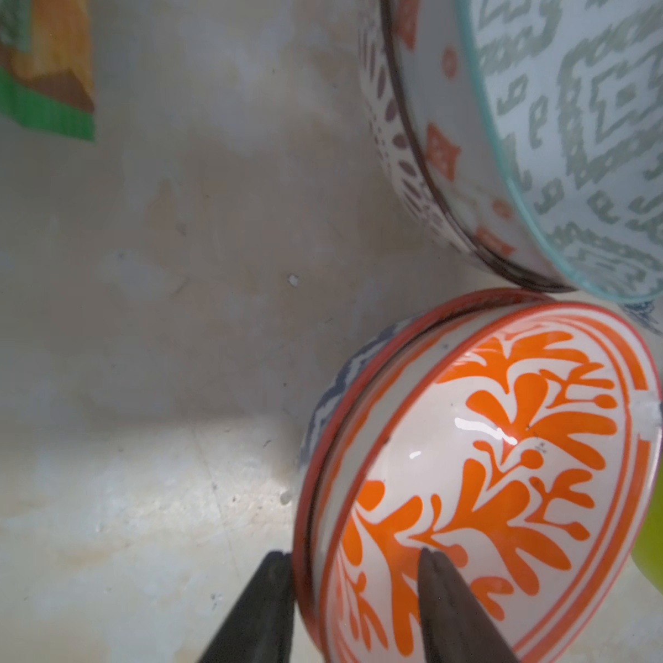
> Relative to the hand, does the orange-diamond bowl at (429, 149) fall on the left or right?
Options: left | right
right
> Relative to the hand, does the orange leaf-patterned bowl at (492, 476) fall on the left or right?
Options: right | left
right
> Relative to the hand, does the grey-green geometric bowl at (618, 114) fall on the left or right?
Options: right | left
right
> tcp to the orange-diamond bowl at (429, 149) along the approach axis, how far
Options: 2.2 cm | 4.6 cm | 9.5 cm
2.2 cm
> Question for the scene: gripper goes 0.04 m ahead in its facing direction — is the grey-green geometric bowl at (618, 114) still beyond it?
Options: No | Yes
Yes
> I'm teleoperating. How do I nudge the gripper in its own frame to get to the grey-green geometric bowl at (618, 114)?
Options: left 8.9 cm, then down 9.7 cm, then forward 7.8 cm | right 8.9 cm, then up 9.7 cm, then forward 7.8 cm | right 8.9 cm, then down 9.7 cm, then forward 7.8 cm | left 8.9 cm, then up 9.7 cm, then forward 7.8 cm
right 8.9 cm, then up 9.7 cm, then forward 7.8 cm
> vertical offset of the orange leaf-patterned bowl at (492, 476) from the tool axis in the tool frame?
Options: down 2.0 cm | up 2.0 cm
down 2.0 cm
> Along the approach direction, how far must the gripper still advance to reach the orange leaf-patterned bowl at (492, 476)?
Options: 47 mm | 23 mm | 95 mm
47 mm
